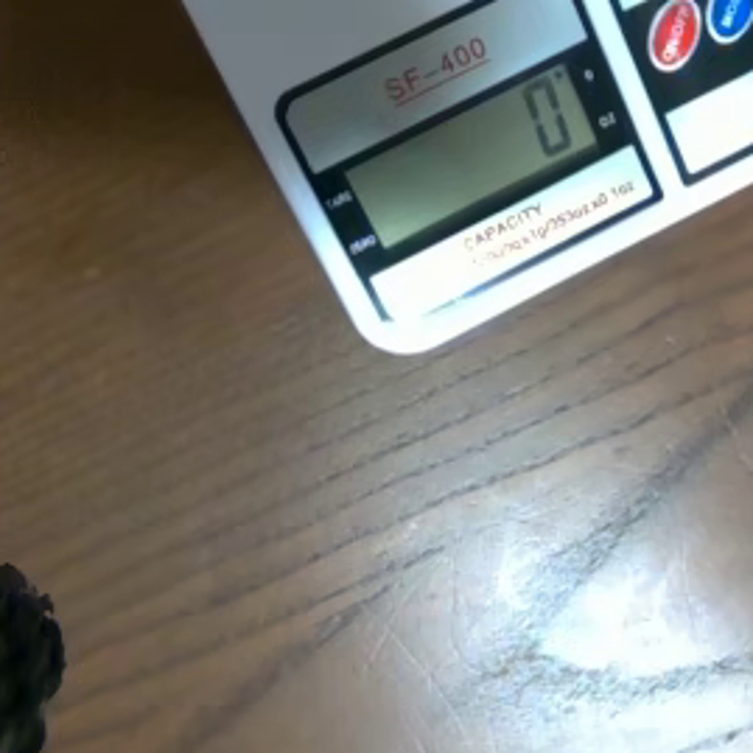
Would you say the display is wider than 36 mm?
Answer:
Nope.
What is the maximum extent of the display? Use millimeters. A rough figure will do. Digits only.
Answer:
51
